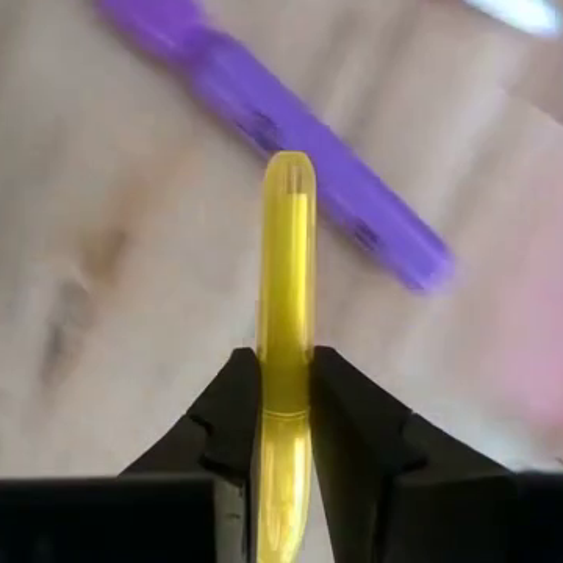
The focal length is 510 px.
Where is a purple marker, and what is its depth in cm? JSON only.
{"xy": [164, 24], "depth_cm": 12.9}
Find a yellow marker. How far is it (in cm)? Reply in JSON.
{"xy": [290, 182], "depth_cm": 9.1}
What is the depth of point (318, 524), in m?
0.184
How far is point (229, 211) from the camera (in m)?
0.148
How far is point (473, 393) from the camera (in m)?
0.189
